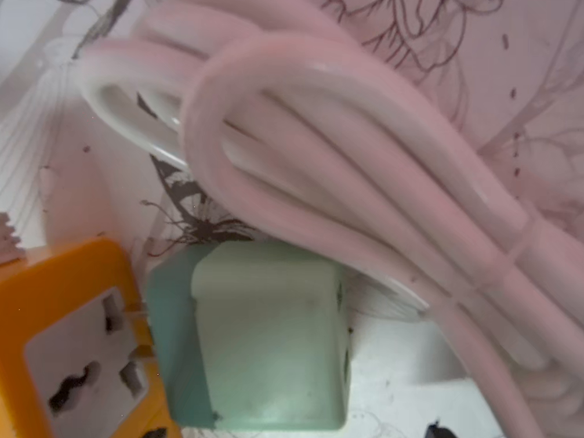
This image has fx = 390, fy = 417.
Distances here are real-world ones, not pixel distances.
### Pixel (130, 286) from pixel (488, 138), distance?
10.7 cm.

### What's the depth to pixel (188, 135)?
6.6 cm.

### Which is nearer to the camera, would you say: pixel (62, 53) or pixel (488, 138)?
Pixel (488, 138).

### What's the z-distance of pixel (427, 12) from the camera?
8.9 cm.

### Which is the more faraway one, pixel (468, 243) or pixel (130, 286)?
Pixel (130, 286).

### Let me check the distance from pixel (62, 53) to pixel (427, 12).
9.9 cm.

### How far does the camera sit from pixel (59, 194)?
12.4 cm.

